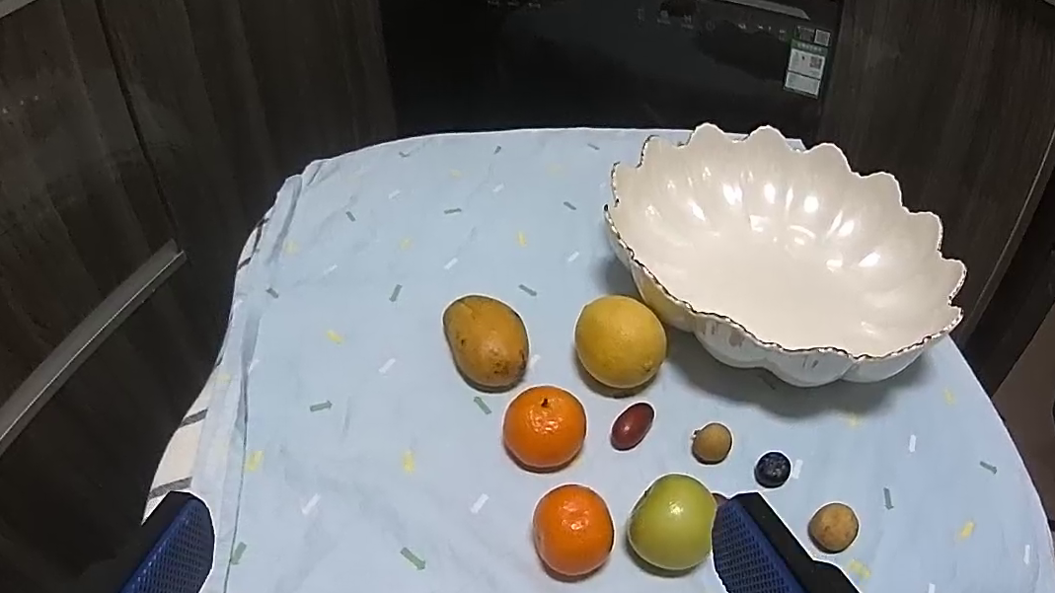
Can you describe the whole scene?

A table draped in a pale blue cloth with small coloured dashes holds a loose group of fruits in orange, yellow, green, brown and dark tones. An empty white bowl with a scalloped rim stands at the right, and dark wood-look panels fill the background. Two gripper fingers with blue pads reach in from the bottom.

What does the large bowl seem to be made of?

It seems to be made of glazed ceramic.

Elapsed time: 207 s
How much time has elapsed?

207 seconds

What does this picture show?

Several fruits and a white scalloped bowl sit on a table covered with a light blue cloth, with gripper fingers at the bottom edge.

